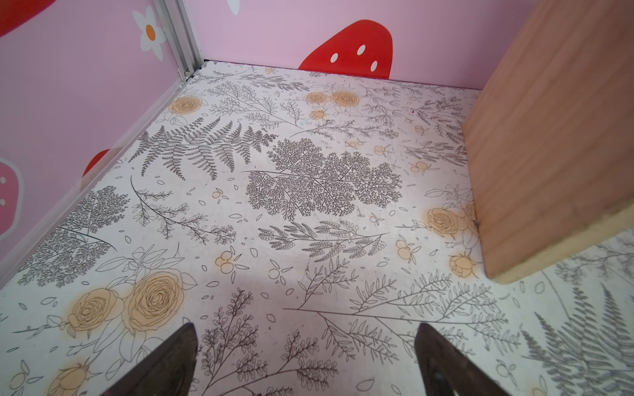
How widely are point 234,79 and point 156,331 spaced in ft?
1.057

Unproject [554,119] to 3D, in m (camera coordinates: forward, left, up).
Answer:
(0.142, -0.157, 0.053)

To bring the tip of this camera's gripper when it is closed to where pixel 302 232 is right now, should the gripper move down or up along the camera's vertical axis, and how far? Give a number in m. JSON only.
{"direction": "up", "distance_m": 0.031}

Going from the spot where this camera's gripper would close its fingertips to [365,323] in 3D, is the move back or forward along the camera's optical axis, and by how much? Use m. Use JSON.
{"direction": "forward", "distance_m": 0.059}

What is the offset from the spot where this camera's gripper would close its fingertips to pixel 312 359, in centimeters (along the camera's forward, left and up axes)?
(4.7, -0.4, -3.9)

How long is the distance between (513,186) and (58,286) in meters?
0.344

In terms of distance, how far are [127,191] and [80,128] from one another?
121 millimetres

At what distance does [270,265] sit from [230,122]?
18.9cm

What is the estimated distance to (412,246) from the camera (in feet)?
0.609

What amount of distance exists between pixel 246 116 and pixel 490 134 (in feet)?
0.877

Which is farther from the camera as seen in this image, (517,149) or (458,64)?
(458,64)

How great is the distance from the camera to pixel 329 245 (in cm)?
18.6

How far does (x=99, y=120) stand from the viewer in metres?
0.275

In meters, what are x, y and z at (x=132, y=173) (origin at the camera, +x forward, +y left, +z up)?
(0.228, 0.179, 0.034)

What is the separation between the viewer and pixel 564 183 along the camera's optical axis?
0.125 meters

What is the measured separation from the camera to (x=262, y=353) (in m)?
0.142

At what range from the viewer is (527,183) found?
15.2 centimetres

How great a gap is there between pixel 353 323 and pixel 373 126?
0.714 feet

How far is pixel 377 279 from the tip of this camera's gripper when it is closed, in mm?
94

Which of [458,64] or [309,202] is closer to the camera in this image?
[309,202]

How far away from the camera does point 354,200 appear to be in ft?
0.696

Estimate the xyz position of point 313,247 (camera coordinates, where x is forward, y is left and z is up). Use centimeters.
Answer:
(18.5, -0.5, -3.0)

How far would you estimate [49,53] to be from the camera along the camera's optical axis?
0.728 feet

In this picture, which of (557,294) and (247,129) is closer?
(557,294)

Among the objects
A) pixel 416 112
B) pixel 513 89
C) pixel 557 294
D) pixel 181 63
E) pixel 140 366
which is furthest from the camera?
pixel 181 63

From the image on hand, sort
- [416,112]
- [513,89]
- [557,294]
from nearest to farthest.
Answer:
[557,294] → [513,89] → [416,112]

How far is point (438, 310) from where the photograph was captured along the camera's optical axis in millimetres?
159
